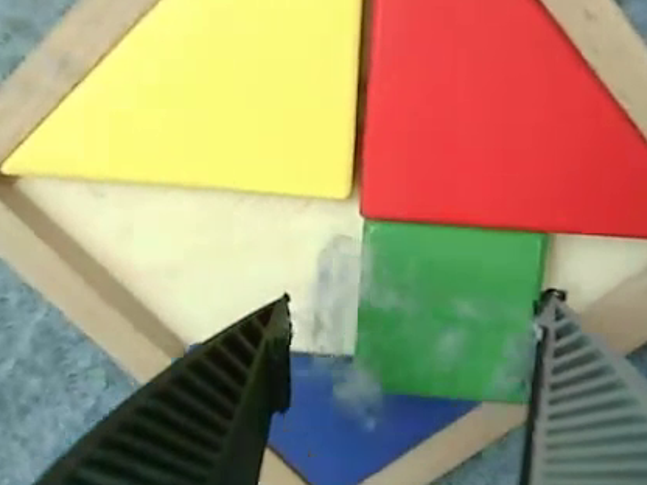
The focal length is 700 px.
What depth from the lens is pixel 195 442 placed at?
96mm

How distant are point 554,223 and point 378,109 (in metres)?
0.040

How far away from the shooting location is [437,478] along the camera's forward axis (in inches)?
6.75

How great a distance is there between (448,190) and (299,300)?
4.2cm

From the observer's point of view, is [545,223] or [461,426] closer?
[545,223]

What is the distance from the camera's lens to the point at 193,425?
0.098m

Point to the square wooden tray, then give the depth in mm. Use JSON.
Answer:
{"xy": [70, 61], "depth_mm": 129}

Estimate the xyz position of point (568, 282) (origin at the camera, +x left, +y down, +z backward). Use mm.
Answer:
(-51, 8, -146)

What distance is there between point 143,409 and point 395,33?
7.4cm

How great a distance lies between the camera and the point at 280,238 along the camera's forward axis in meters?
0.148

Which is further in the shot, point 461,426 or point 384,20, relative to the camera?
point 461,426

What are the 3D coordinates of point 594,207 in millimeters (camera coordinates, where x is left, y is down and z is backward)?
(-51, -7, -131)

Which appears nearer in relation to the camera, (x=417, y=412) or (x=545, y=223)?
(x=545, y=223)

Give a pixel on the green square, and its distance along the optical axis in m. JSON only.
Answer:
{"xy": [451, 333], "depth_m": 0.140}

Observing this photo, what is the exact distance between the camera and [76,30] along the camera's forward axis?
126mm

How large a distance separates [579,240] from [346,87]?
5.7 centimetres

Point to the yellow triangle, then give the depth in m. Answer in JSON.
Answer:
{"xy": [238, 67], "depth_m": 0.126}

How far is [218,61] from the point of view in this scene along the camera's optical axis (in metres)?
0.126

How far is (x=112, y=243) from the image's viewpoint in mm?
150

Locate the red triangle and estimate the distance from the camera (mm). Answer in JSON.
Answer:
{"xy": [489, 98], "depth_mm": 124}

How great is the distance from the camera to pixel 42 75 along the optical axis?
0.130m
